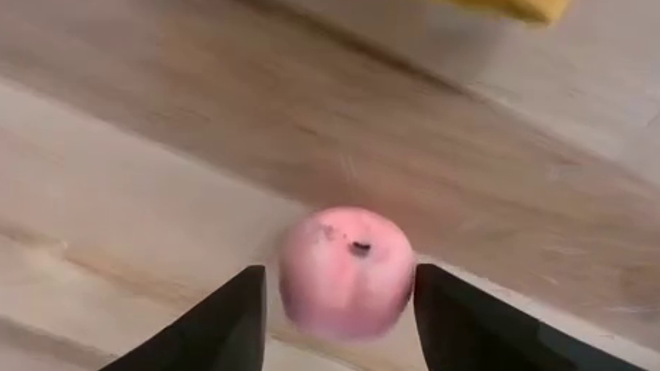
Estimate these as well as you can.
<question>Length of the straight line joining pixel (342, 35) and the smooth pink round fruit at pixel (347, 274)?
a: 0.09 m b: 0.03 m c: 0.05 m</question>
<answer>c</answer>
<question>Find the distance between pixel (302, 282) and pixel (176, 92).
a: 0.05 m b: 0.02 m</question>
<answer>a</answer>
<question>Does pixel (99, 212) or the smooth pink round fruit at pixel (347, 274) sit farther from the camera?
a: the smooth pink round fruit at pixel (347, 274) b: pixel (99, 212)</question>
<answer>b</answer>
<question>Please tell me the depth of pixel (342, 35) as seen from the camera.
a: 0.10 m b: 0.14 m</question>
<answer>a</answer>
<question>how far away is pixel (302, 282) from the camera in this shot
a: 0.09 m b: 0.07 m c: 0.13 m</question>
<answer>a</answer>
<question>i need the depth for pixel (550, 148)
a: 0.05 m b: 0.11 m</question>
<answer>b</answer>
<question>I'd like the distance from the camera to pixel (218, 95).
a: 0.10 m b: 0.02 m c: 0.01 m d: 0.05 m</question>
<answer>a</answer>
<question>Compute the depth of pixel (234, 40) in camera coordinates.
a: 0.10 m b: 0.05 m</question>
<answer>a</answer>
